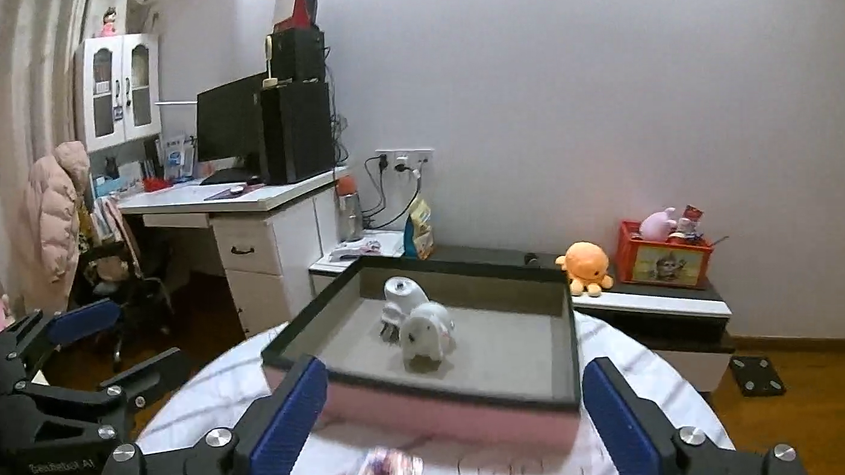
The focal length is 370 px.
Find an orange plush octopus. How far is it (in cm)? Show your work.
Position in the image: (585, 262)
Opposite edges: (574, 243), (599, 295)
Span in the image = sqrt((599 - 574)^2 + (295 - 243)^2) = 58 px
Actual span: about 18.2 cm
Depth = focal length * actual span / span in the image = 370 * 18.2 / 58 = 116.1 cm
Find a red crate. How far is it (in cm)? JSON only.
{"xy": [675, 265], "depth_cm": 110.5}
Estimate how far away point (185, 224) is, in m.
1.15
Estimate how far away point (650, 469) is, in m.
0.07
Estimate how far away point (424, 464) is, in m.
0.26
